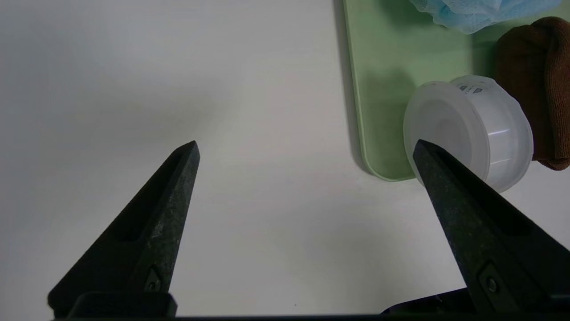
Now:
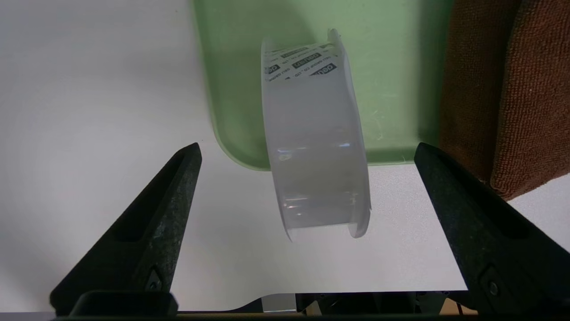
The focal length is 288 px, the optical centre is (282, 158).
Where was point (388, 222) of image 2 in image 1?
hidden
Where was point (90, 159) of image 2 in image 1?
[253, 190]
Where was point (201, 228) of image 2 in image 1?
[339, 244]
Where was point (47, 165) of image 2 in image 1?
[214, 200]
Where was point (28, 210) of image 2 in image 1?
[183, 248]
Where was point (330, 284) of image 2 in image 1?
[442, 283]
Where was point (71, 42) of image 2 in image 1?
[257, 100]
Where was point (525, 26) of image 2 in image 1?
[551, 68]
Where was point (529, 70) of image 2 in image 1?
[559, 88]
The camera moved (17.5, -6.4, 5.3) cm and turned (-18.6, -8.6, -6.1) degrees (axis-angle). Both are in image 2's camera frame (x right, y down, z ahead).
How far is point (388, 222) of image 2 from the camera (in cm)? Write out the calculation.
In image 1: hidden, so can't triangulate
Depth ≈ 24.5 cm
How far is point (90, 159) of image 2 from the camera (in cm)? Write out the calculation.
In image 1: (253, 190)
Lens distortion: small
Corrected for the turn = (253, 190) rotated by (18.6, 8.6, 6.1) degrees = (298, 94)
Shift in x = 298 − 90 = 208 px
Pixels from centre = 298 − 282 = 16 px
Depth = (focal length × move right − pixels from centre × move ahead) / shift = (288 × 17.5 − 16 × 5.3) / 208 = (5040 − 84.8) / 208 = 4955.2 / 208 = 23.8 cm
